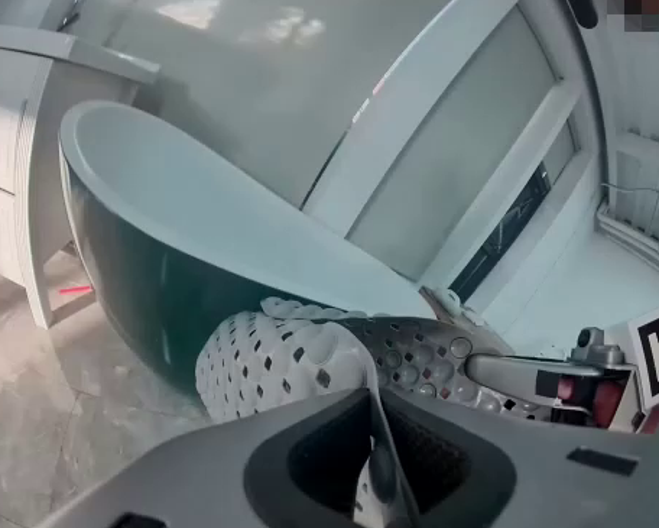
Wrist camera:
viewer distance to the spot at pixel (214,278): 0.9 ft
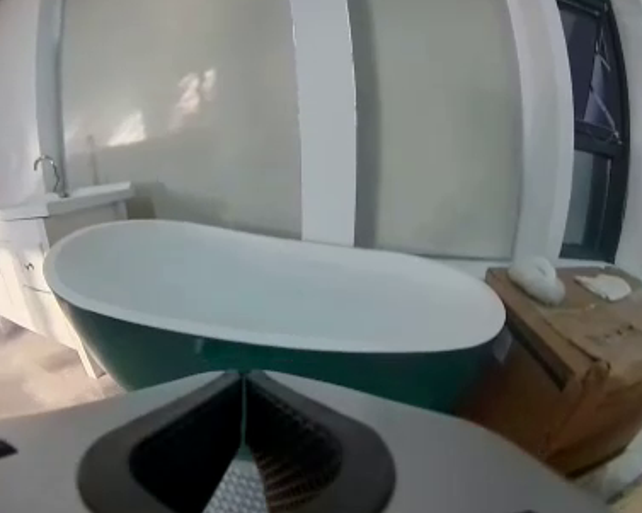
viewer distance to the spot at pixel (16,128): 2.7 ft
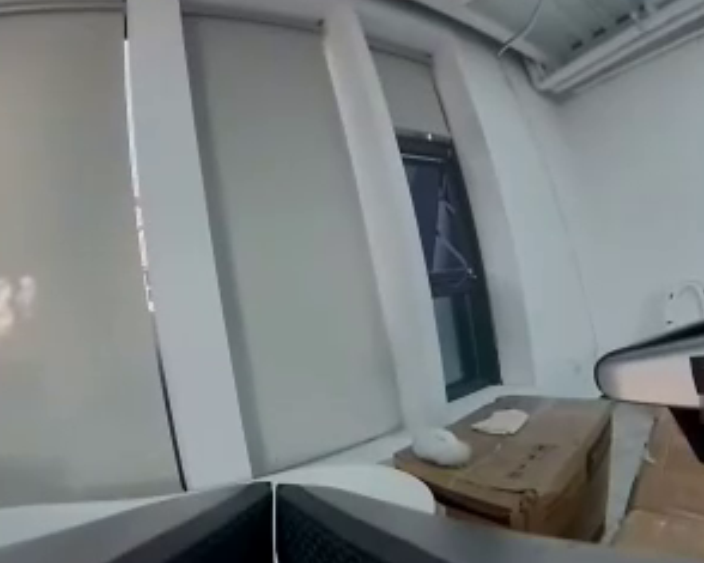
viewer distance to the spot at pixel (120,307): 3.5 ft
